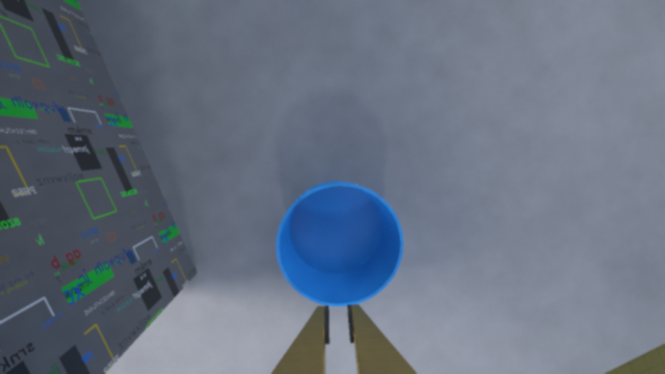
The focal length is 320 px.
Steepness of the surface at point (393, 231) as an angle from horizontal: 85 degrees
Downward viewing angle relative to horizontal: 82 degrees
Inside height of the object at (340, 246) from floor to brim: 4.0 cm
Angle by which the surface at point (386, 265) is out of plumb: 4 degrees
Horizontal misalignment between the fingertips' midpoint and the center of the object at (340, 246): 0.7 cm
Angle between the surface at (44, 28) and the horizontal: 90 degrees
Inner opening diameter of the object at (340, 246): 7.4 cm
